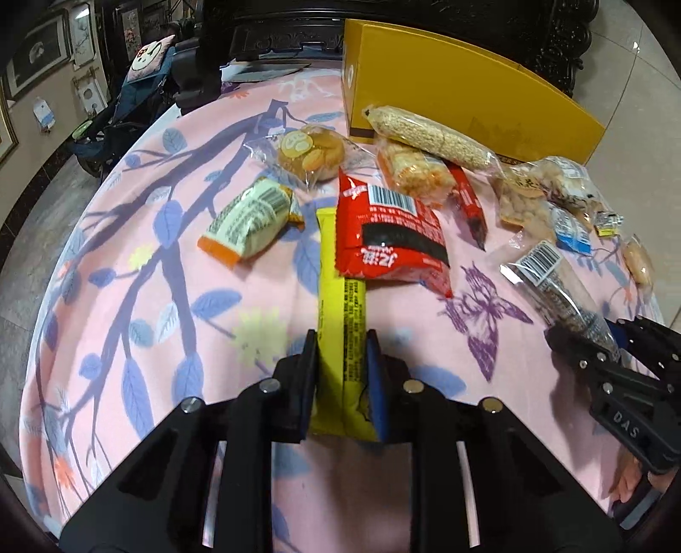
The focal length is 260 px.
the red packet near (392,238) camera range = 0.121 m
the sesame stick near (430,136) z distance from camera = 0.168 m
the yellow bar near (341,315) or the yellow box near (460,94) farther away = the yellow box
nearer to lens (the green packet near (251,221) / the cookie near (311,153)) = the green packet
